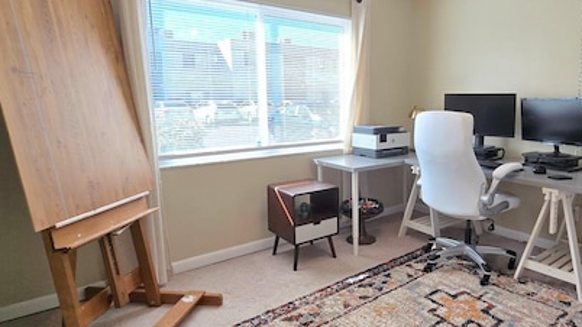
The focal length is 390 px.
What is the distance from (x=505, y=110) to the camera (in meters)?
2.82

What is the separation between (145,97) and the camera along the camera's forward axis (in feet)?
8.41

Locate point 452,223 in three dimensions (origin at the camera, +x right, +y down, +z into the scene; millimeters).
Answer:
(1486, 550, 3402)

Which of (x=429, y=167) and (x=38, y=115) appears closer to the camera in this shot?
(x=38, y=115)

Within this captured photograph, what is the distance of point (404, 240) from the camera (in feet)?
10.6

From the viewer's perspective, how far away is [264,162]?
125 inches

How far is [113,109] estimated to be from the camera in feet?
7.60

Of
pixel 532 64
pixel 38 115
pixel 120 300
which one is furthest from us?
pixel 532 64

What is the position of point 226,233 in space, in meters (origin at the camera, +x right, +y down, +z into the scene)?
(-0.45, 0.52, 3.07)

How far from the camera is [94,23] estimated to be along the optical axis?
230 cm

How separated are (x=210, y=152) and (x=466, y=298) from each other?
2049 millimetres

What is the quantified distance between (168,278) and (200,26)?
1753 mm

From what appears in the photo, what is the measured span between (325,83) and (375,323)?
213cm

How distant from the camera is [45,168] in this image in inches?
72.2

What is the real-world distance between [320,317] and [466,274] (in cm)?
108

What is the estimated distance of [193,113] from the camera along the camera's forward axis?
2.95 m

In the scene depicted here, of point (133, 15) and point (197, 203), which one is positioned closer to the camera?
point (133, 15)

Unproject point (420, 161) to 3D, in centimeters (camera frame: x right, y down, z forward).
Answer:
(88, -1, 252)

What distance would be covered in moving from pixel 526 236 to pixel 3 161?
3585 millimetres

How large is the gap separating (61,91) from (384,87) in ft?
8.73

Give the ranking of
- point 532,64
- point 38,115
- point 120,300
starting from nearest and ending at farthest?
point 38,115, point 120,300, point 532,64

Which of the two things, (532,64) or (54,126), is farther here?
(532,64)

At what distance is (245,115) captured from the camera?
3.18m
